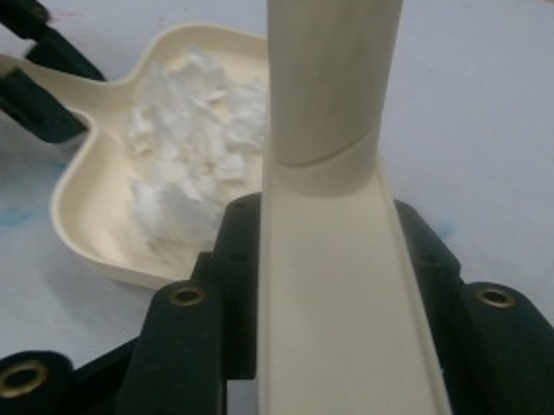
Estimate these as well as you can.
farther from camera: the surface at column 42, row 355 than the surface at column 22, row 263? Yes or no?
no
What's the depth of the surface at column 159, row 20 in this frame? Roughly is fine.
34 cm
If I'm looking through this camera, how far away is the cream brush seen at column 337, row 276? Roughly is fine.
8 cm
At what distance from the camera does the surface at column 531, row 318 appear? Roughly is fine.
7 cm
